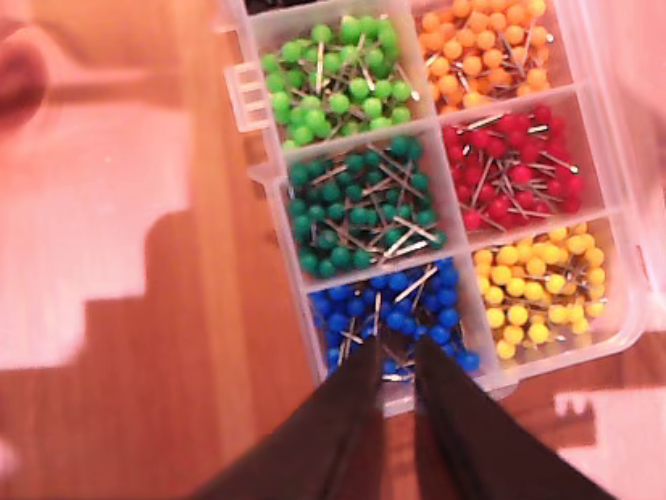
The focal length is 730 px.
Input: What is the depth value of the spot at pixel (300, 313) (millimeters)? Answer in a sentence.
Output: The spot at pixel (300, 313) is at a depth of 139 millimeters.
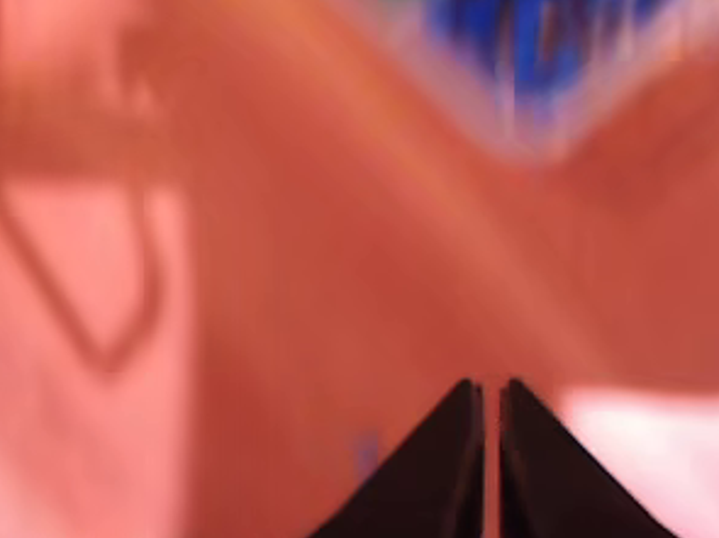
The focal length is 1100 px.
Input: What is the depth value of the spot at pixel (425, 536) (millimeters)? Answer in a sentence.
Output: The spot at pixel (425, 536) is at a depth of 94 millimeters.
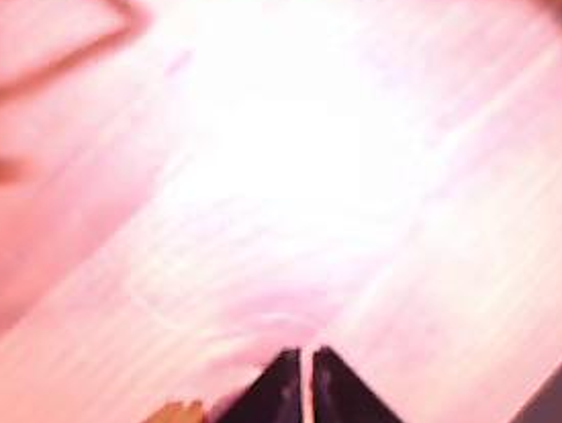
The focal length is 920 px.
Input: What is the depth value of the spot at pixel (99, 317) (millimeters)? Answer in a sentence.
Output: The spot at pixel (99, 317) is at a depth of 182 millimeters.
